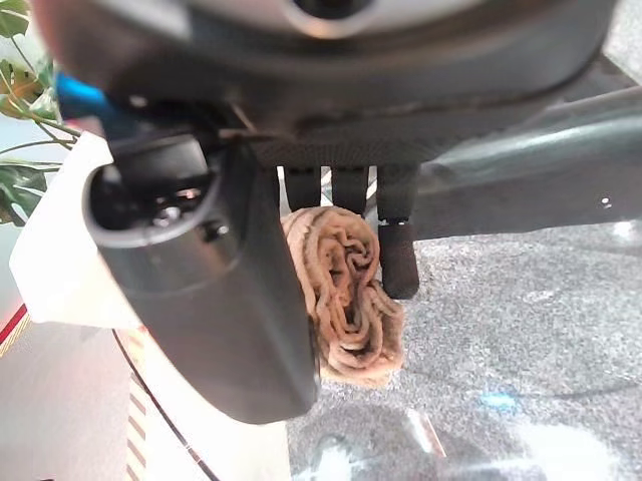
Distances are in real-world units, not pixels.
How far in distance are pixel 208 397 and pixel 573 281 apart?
0.486 m

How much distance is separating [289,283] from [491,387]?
0.445 metres

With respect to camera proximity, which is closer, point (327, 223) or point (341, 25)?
point (341, 25)

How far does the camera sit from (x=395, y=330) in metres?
0.110

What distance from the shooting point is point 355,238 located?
0.114 m

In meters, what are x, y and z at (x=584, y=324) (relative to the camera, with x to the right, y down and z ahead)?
(0.332, 0.096, 0.379)

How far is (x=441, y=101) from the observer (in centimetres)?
4.9

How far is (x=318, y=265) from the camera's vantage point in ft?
0.328

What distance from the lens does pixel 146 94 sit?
49 millimetres

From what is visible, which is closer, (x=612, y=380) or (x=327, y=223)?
(x=327, y=223)

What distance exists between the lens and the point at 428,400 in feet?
1.445

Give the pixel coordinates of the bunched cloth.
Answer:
(345,292)

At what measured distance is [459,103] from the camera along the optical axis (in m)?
0.049

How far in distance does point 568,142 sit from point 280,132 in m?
0.171

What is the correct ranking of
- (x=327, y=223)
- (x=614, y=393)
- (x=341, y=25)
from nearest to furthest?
(x=341, y=25), (x=327, y=223), (x=614, y=393)

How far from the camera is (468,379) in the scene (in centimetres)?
42.3

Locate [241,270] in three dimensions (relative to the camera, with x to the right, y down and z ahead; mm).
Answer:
(-16, 4, 61)

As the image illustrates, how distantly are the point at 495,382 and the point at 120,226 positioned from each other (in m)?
0.481
